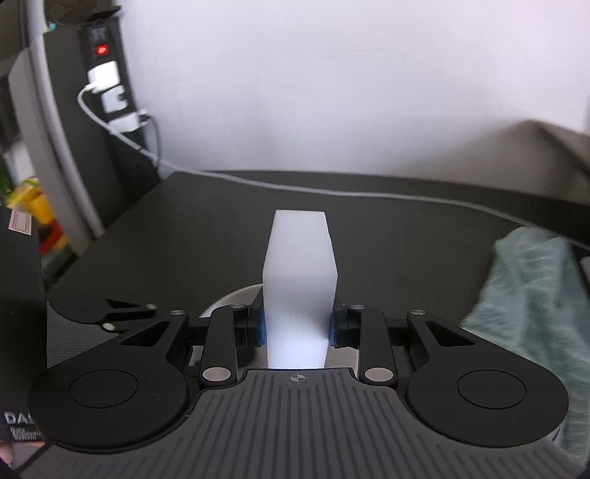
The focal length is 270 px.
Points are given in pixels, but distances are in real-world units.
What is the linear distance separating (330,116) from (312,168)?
0.103 m

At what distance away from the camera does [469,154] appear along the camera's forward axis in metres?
0.346

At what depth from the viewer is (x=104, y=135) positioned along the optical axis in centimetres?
45.5

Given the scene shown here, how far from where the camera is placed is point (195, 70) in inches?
15.84

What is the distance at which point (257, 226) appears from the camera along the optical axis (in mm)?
374

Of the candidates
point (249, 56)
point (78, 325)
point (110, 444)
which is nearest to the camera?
point (110, 444)

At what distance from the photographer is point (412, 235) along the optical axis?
0.323 m

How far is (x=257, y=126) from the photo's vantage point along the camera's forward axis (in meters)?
0.448

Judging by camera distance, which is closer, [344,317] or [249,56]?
[344,317]

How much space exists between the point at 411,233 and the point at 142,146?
0.582m

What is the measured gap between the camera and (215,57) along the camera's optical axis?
0.375m

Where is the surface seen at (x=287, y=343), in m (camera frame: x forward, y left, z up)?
(0.118, 0.006, -0.044)

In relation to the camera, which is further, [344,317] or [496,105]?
[496,105]

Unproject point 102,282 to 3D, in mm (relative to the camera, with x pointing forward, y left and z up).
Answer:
(319, 283, -54)

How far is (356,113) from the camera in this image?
1.234 feet

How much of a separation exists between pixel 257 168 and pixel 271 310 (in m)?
0.443

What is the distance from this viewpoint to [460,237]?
30.8 cm

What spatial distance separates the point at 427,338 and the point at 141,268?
36.3 centimetres

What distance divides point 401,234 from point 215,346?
297 mm

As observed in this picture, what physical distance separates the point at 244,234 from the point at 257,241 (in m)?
0.029

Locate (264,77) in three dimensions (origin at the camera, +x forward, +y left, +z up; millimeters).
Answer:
(382, 58, 263)

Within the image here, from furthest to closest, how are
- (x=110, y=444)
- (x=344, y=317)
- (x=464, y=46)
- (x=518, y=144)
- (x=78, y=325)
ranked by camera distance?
(x=518, y=144) → (x=464, y=46) → (x=78, y=325) → (x=344, y=317) → (x=110, y=444)

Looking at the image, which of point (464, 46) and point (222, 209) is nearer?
point (464, 46)
